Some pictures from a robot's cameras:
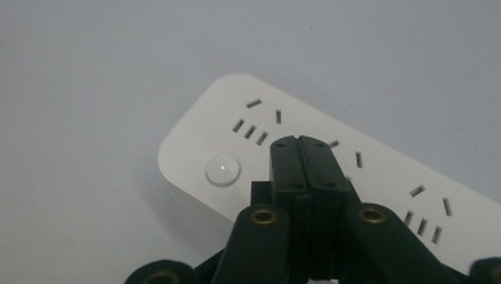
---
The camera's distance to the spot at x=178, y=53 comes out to 0.211 m.
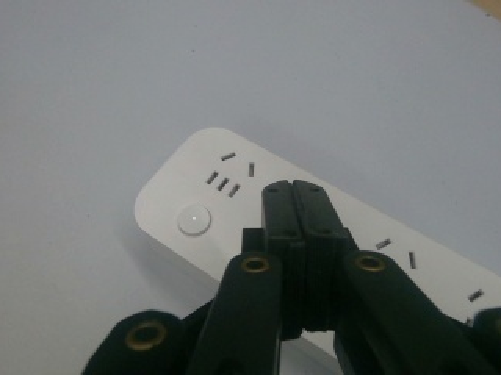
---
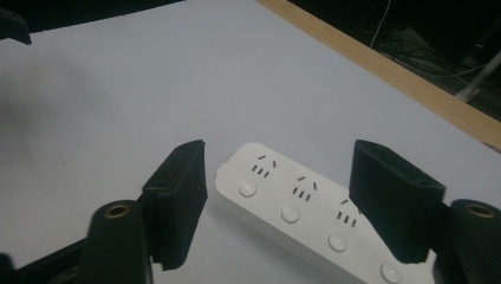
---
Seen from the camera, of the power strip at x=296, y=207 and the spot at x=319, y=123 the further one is the spot at x=319, y=123.
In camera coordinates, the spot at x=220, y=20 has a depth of 0.469 m.
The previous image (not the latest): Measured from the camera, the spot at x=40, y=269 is 0.173 m away.
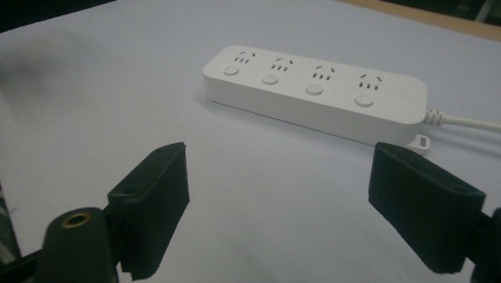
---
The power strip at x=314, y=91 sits 0.218 m from the camera.
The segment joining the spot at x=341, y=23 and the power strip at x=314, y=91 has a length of 0.217 m.
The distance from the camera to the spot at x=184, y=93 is 0.285 m.
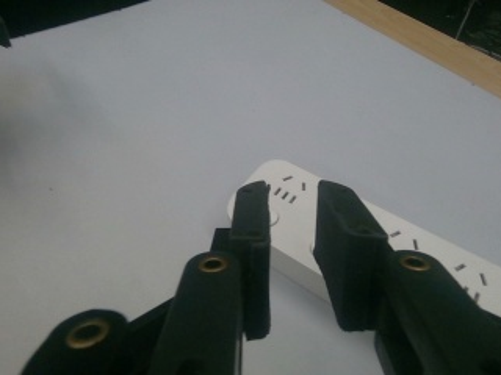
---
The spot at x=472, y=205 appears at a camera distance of 0.269 m.
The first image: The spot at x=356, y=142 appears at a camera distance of 0.147 m.
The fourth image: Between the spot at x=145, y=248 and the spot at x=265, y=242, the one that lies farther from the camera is the spot at x=265, y=242.
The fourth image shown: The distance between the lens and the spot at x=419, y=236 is 0.078 m.
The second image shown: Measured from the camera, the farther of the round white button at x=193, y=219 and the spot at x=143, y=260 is the spot at x=143, y=260.
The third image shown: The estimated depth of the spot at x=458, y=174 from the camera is 0.288 m.
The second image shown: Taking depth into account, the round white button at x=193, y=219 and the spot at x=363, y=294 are 0.100 m apart.
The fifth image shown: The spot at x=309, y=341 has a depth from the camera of 0.213 m.
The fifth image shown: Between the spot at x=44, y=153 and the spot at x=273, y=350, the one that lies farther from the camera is the spot at x=44, y=153.
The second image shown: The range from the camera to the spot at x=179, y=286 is 0.171 m.
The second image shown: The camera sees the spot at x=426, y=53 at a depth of 0.251 m.
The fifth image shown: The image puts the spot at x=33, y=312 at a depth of 0.228 m.
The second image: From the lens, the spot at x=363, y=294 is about 0.063 m away.
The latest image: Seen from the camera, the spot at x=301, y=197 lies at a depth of 0.240 m.
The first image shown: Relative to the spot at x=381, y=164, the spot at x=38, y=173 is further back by 0.027 m.
